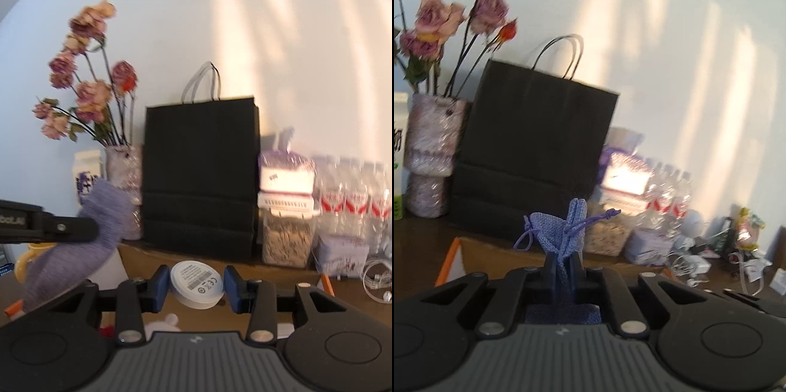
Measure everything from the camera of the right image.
Between the open cardboard box at column 458, row 257 and the purple cloth pouch at column 561, row 231, which is at greater depth? The open cardboard box, I'd say.
For a 550 mm opening, is the black paper bag at column 535, row 150 narrow enough? Yes.
Depth estimate for the black paper bag at column 535, row 150, please. Use mm. 432 mm.
Find the depth of the wooden table at column 415, row 241. Use mm. The depth is 358 mm.
